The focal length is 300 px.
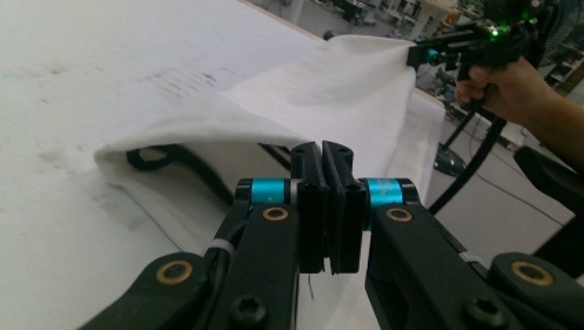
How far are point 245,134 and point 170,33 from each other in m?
0.28

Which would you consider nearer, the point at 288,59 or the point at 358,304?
the point at 358,304

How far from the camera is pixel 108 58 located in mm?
270

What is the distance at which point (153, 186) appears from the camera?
0.18 metres

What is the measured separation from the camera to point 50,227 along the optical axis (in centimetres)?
14.1

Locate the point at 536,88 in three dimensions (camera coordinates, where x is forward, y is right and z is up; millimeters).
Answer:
(358, 295, 93)

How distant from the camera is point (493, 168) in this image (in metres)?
2.19

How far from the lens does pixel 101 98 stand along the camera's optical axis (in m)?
0.23

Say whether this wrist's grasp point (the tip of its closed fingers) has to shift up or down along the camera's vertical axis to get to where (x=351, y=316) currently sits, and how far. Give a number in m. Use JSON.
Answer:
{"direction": "down", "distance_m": 0.073}

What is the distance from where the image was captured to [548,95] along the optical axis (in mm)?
362

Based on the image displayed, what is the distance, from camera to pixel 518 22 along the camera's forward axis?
1.077ft

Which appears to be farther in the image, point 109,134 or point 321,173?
point 109,134

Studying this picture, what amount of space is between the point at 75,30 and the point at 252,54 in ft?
0.64

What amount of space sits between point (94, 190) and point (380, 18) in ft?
16.34

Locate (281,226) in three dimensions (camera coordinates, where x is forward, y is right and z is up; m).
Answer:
(0.069, -0.002, -0.014)

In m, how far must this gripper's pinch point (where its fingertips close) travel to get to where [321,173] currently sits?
0.02

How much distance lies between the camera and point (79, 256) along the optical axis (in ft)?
0.44

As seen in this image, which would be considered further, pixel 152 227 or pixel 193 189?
pixel 193 189

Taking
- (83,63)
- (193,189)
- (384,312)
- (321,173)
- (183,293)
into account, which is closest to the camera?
(183,293)

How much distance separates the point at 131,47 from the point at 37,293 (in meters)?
0.26

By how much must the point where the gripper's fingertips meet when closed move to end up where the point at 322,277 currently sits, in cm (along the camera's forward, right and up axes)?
(5.6, 0.8, -5.6)

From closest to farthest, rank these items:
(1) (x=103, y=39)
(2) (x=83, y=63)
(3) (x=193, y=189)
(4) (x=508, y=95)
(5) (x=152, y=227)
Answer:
(5) (x=152, y=227) < (3) (x=193, y=189) < (2) (x=83, y=63) < (1) (x=103, y=39) < (4) (x=508, y=95)

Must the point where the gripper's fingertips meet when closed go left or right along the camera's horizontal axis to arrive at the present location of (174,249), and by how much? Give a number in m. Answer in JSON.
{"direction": "left", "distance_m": 0.070}

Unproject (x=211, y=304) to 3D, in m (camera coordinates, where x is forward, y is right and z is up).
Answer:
(0.055, -0.015, -0.026)

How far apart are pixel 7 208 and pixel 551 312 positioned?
0.658ft

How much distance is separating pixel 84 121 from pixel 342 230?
0.651 feet

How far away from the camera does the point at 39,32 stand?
265mm
